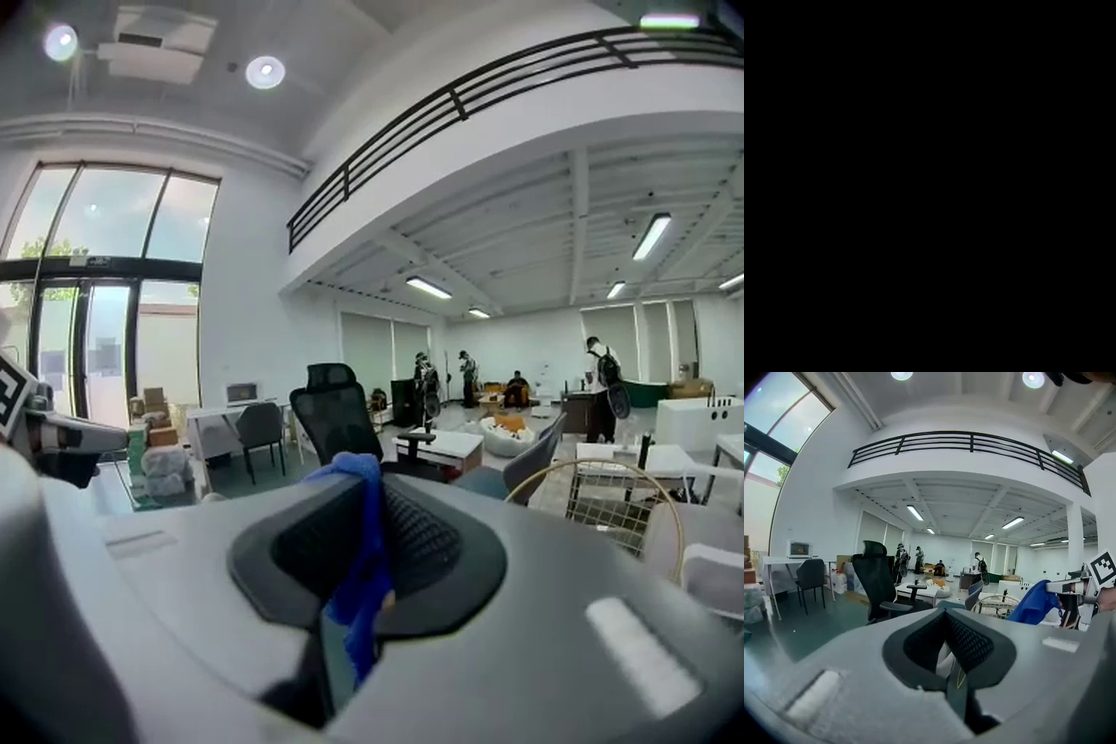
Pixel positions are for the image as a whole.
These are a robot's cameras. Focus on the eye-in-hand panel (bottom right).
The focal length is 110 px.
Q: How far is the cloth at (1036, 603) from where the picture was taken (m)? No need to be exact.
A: ~0.2 meters.
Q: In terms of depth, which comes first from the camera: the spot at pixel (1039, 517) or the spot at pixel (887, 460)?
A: The spot at pixel (887, 460).
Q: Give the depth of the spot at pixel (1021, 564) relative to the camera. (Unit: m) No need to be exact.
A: ~4.7 meters.
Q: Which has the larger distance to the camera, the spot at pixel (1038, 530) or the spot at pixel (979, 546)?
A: The spot at pixel (979, 546).
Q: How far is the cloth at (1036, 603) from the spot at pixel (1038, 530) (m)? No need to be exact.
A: ~5.2 meters.
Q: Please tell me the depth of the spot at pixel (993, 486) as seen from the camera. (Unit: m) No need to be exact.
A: ~1.7 meters.
